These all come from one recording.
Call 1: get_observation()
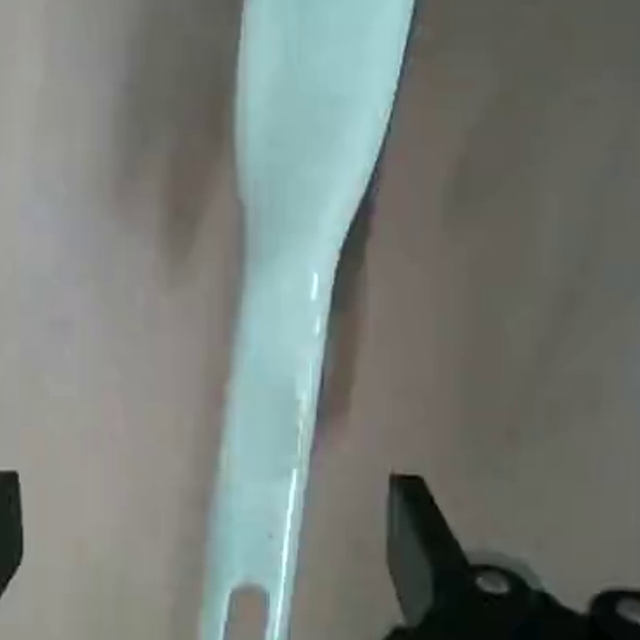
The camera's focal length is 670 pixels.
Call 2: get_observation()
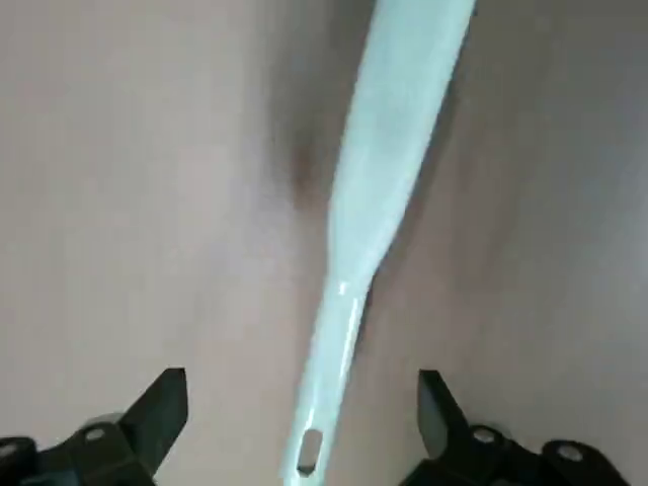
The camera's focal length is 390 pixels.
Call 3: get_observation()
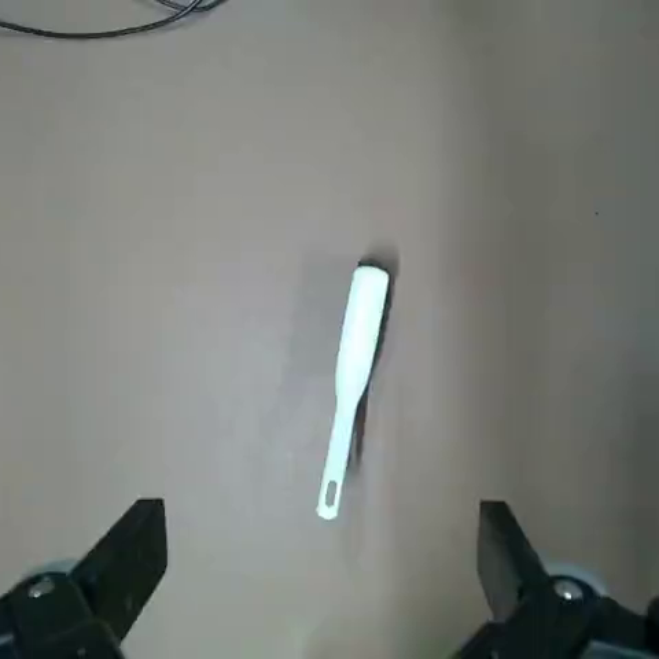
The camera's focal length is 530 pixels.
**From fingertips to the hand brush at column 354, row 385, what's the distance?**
44.5 centimeters.

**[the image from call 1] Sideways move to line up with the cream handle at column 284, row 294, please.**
1.9 centimeters to the right.

